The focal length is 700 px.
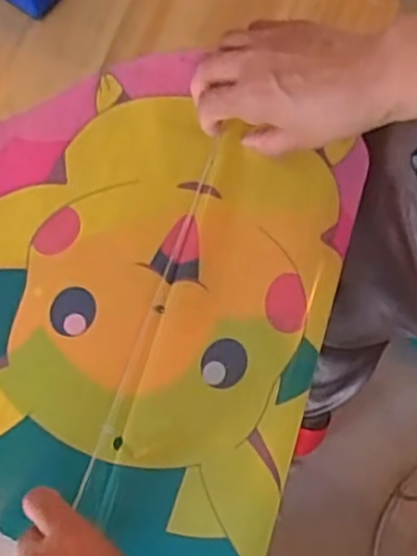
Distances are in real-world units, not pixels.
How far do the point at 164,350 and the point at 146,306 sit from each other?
37 millimetres

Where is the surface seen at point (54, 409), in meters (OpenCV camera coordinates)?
(-0.110, 0.095, 0.501)

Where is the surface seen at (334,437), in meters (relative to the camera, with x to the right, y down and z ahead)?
(0.190, 0.241, 1.027)

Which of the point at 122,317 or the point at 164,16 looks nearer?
the point at 122,317

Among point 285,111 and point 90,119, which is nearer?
point 285,111

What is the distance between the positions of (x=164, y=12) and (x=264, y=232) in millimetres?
231

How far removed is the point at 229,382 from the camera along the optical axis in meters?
0.494

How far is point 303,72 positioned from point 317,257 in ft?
0.431

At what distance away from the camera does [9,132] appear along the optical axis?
583 millimetres

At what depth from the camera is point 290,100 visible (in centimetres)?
46.9

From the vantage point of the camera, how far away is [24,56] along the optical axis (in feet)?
2.009

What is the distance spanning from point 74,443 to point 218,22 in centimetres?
37.8

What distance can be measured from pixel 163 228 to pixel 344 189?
14.1cm

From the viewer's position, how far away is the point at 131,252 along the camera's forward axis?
0.536 metres

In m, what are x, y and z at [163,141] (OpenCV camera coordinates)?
(-0.034, -0.104, 0.564)

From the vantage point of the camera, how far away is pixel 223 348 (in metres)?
0.504

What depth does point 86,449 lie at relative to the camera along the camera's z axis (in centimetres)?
48.7

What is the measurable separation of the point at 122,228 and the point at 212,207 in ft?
0.230

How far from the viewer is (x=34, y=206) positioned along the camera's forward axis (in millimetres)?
557

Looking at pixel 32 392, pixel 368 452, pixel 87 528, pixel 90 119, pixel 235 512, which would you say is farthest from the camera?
pixel 368 452

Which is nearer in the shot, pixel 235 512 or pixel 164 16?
pixel 235 512

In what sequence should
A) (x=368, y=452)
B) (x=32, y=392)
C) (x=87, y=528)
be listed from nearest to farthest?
(x=87, y=528), (x=32, y=392), (x=368, y=452)

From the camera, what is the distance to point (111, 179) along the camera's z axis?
0.559m
